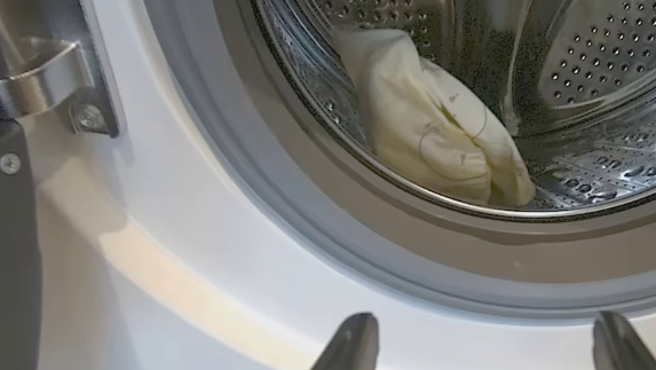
<question>the depth at the spot at x=77, y=225? No need to be exact.</question>
<answer>Around 30 centimetres</answer>
<question>Would you say the spot at x=294, y=251 is behind the spot at x=132, y=62, depth-wise, from the camera's view?</question>
<answer>Yes</answer>
<question>Camera-to-spot at x=156, y=237 range? No need to be exact.</question>
<answer>Around 31 centimetres</answer>
<question>the depth at the spot at x=373, y=229? No need to be exact.</question>
<answer>Around 29 centimetres</answer>
<question>If I'm looking through this camera, how far away is the spot at x=481, y=307? No need to be exact.</question>
<answer>Around 30 centimetres</answer>
<question>please estimate depth for the spot at x=435, y=267
No need to be exact.</question>
<answer>Around 29 centimetres</answer>
<question>Not the pixel distance, the real one: how far is the spot at x=435, y=267 from the spot at x=132, y=62? No need to be exact.</question>
<answer>Around 16 centimetres</answer>
